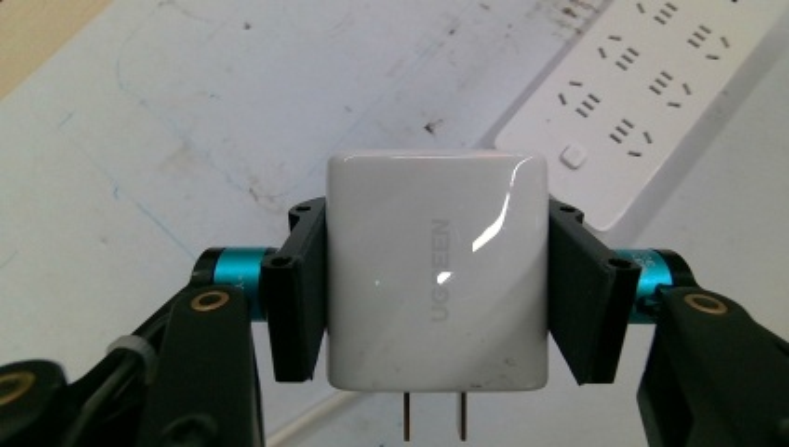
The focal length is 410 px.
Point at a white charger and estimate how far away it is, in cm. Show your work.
Position in the image: (436, 215)
Edge pixels: (330, 271), (546, 271)
Size in pixels = 546 - 330 = 216 px
Actual size ≈ 4.9 cm
Depth = focal length × actual size / size in pixels = 410 × 4.9 / 216 = 9.3 cm
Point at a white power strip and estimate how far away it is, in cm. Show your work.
Position in the image: (607, 118)
Edge pixels: (589, 32), (695, 120)
Size in pixels = √((695 - 589)² + (120 - 32)²) = 138 px
Actual size ≈ 8.4 cm
Depth = focal length × actual size / size in pixels = 410 × 8.4 / 138 = 25.0 cm
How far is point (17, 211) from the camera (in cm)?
27.2
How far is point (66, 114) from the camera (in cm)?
28.5
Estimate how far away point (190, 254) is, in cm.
26.4
